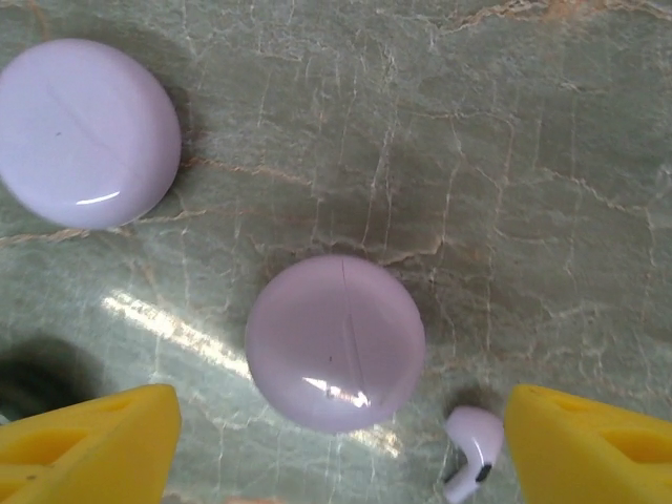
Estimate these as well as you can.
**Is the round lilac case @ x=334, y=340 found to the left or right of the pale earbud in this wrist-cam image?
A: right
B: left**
B

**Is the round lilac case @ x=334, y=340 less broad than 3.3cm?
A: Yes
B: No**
B

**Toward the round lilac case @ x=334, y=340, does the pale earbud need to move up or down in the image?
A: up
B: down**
A

